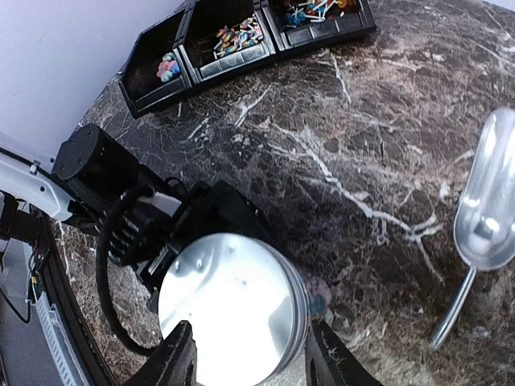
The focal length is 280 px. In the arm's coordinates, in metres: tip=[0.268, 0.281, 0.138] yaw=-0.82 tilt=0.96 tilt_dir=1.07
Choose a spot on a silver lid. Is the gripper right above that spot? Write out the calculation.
Silver lid: pixel (229, 285)
Going straight down, the gripper lands at: (276, 329)
Gap right in the picture ≈ -0.023 m
Gap up in the picture ≈ 0.022 m
Picture right, in the arm's axes = (cos(yaw), sin(yaw)) = (cos(-0.82), sin(-0.82)) = (0.682, -0.731)
Picture up, in the arm's axes = (-sin(yaw), cos(yaw)) = (0.731, 0.682)
Move = gap right × picture right + gap up × picture up = -0.023 × (0.682, -0.731) + 0.022 × (0.731, 0.682) = (0.000, 0.032) m
Target = tip + move = (0.268, 0.281) + (0.000, 0.032) = (0.268, 0.313) m
Length of the move = √(0.000² + 0.032²) = 0.032 m
Lined up (within 0.02 m)? 0.032 ≥ 0.02, so no
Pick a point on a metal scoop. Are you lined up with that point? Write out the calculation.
Metal scoop: pixel (485, 216)
Going straight down, the gripper lands at: (276, 329)
Gap right in the picture ≈ 0.137 m
Gap up in the picture ≈ 0.053 m
Picture right, in the arm's axes = (cos(yaw), sin(yaw)) = (cos(-0.82), sin(-0.82)) = (0.682, -0.731)
Picture up, in the arm's axes = (-sin(yaw), cos(yaw)) = (0.731, 0.682)
Move = gap right × picture right + gap up × picture up = 0.137 × (0.682, -0.731) + 0.053 × (0.731, 0.682) = (0.132, -0.064) m
Target = tip + move = (0.268, 0.281) + (0.132, -0.064) = (0.400, 0.217) m
Length of the move = √(0.132² + (-0.064)²) = 0.147 m
Lined up (within 0.02 m)? 0.147 ≥ 0.02, so no
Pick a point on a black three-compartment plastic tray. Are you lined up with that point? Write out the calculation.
Black three-compartment plastic tray: pixel (187, 34)
Going straight down, the gripper lands at: (276, 329)
Gap right in the picture ≈ -0.118 m
Gap up in the picture ≈ 0.348 m
Picture right, in the arm's axes = (cos(yaw), sin(yaw)) = (cos(-0.82), sin(-0.82)) = (0.682, -0.731)
Picture up, in the arm's axes = (-sin(yaw), cos(yaw)) = (0.731, 0.682)
Move = gap right × picture right + gap up × picture up = -0.118 × (0.682, -0.731) + 0.348 × (0.731, 0.682) = (0.174, 0.324) m
Target = tip + move = (0.268, 0.281) + (0.174, 0.324) = (0.442, 0.605) m
Length of the move = √(0.174² + 0.324²) = 0.368 m
Lined up (within 0.02 m)? 0.368 ≥ 0.02, so no
